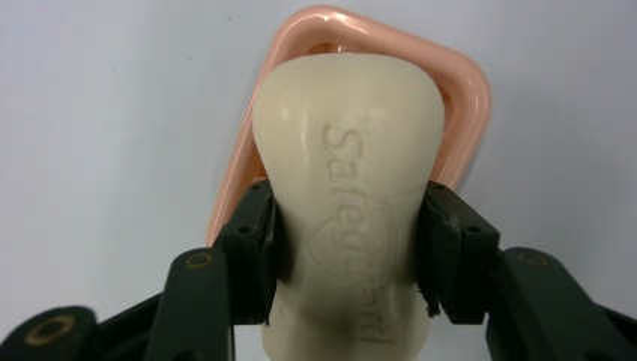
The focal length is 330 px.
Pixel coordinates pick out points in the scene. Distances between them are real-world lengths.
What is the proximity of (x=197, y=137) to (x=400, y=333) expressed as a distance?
0.462 feet

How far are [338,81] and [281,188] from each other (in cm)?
2.6

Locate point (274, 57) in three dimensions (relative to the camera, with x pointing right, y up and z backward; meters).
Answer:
(-0.017, 0.048, -0.127)

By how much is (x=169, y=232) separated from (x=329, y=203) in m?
0.149

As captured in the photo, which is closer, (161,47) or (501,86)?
(501,86)

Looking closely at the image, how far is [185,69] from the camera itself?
170mm

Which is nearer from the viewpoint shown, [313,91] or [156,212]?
[313,91]

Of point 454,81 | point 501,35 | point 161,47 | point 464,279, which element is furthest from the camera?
point 161,47

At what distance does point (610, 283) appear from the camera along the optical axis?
137mm

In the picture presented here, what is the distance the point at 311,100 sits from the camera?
0.217 feet

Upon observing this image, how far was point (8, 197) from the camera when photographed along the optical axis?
215 mm

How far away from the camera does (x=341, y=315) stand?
2.98 inches

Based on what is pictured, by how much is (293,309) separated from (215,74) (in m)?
0.130

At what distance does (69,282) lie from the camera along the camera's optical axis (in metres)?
0.213

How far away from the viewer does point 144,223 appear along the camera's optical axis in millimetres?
191

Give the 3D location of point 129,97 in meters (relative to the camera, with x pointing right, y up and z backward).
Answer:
(-0.105, 0.047, -0.181)

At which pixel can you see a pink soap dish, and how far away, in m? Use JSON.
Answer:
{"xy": [458, 91], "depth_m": 0.113}

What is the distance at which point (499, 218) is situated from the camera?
0.471 ft
